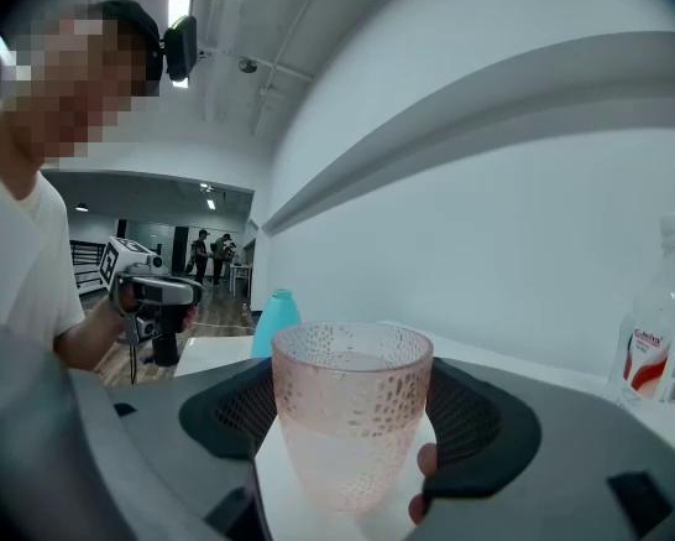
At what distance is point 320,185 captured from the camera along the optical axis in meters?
1.256

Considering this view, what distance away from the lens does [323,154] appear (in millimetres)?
1068

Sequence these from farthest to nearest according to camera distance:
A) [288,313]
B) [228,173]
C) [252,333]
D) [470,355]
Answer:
[228,173], [252,333], [470,355], [288,313]

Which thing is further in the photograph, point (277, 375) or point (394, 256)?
point (394, 256)

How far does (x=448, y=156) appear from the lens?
52.2 centimetres

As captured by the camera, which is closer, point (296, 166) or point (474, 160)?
point (474, 160)

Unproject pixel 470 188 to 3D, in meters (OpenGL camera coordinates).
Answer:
(0.403, 0.252, -0.462)

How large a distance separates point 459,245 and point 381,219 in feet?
1.281

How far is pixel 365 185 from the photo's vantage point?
0.931m

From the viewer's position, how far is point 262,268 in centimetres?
312.5

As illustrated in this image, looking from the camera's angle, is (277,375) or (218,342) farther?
(218,342)

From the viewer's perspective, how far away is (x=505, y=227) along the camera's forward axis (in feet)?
1.236

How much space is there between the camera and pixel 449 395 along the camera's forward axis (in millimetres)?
60

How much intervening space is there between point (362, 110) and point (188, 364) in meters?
1.104

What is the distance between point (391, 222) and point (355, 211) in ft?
0.968

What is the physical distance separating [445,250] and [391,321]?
1.025ft

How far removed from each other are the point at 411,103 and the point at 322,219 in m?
0.977

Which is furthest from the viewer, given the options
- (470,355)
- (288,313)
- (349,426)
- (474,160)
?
(474,160)

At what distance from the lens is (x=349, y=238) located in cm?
102.3

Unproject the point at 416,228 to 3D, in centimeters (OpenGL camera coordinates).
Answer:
(28.9, 15.7, -64.3)

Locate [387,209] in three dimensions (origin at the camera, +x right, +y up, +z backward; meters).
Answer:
(0.218, 0.268, -0.777)

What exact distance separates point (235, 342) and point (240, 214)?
5887 mm

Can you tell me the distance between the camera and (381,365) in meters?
0.097
